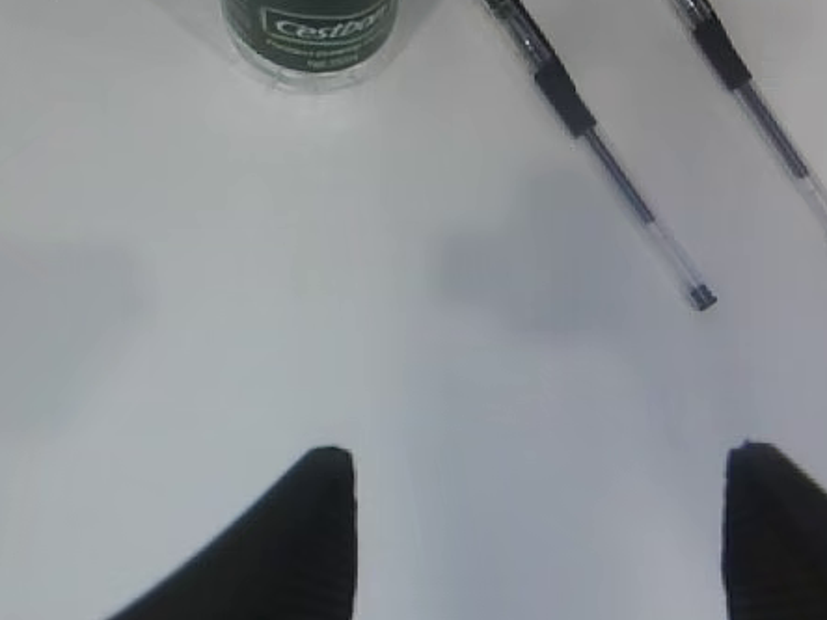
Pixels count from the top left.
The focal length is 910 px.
Query: For this frame, decide whether the end effector is aligned with the pen at (552, 77) to within 3 centimetres.
Result: Yes.
Query: How far should the end effector advance along its axis to be level with the pen at (552, 77)? Use centimeters.
Result: 25.7 centimetres.
